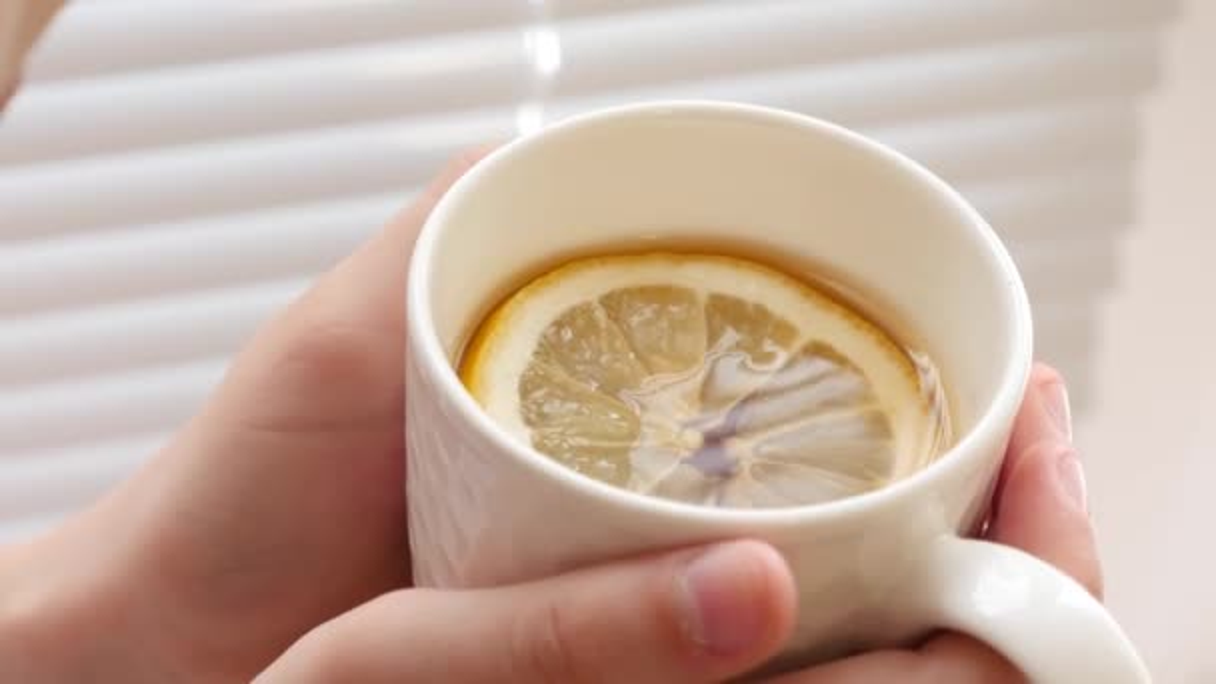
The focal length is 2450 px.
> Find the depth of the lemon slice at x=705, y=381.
31.9 cm
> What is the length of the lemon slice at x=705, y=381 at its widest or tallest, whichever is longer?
6.2 cm
